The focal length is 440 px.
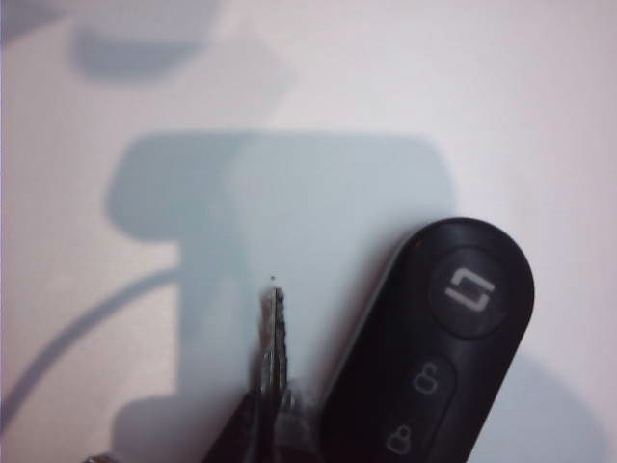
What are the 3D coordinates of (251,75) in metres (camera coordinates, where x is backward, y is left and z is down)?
(-0.107, 0.015, -0.038)

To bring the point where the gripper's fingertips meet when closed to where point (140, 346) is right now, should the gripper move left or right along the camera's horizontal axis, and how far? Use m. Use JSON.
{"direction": "left", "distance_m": 0.031}

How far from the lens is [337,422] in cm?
9.2

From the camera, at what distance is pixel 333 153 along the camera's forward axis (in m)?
0.11

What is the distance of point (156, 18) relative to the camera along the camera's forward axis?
0.345 ft

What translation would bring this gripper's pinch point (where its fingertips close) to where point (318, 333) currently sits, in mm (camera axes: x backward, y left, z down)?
(-11, -10, -12)

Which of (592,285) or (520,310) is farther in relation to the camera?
(592,285)

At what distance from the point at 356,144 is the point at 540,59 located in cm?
5.4

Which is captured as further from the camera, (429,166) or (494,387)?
(429,166)

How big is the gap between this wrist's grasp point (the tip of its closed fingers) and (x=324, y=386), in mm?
14

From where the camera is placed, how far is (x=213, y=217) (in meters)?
0.10

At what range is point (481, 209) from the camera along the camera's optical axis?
4.41 inches

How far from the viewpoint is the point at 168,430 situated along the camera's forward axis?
0.10m

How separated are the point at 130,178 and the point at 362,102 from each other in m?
0.06

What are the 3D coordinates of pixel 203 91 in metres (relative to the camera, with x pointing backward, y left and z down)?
(-0.106, 0.027, -0.034)

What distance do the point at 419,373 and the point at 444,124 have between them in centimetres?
6.2

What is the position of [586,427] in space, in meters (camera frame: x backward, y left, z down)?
(-0.113, -0.070, 0.051)

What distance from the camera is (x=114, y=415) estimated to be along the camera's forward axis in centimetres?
10.1

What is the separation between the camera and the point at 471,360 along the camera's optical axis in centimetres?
8.9

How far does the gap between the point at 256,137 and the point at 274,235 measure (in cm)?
2.4

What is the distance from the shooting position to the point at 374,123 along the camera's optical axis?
4.35 inches

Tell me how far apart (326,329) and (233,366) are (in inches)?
0.92

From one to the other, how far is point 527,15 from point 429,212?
58mm

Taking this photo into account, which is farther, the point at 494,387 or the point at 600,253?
the point at 600,253
